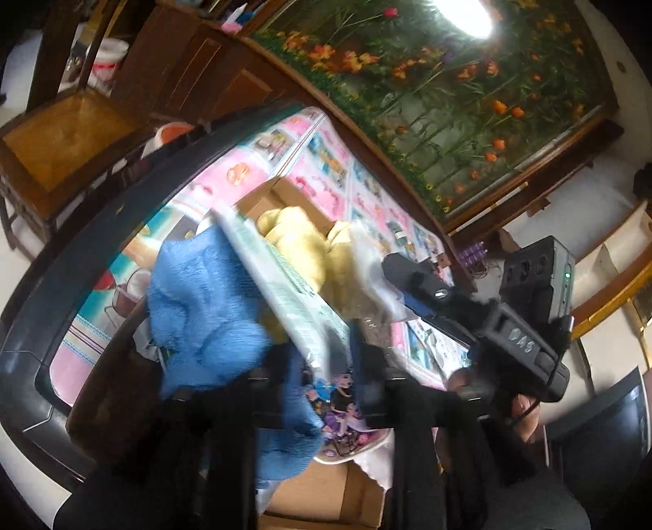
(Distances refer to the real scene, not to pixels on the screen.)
What is the distance between pixel <229, 182> and pixel <273, 403>, measured point to point?
approximately 24.8 centimeters
how far pixel <244, 85> from pixel <533, 226>
approximately 238.8 centimeters
distance camera pixel <332, 255>
approximately 21.3 centimeters
Depth to pixel <244, 85>, please.
approximately 107.0 centimeters
What's the z-distance of pixel <273, 403> from the camera?
approximately 7.0 centimeters
In this picture, how far from the camera is pixel <138, 331>?
approximately 10.6 centimeters
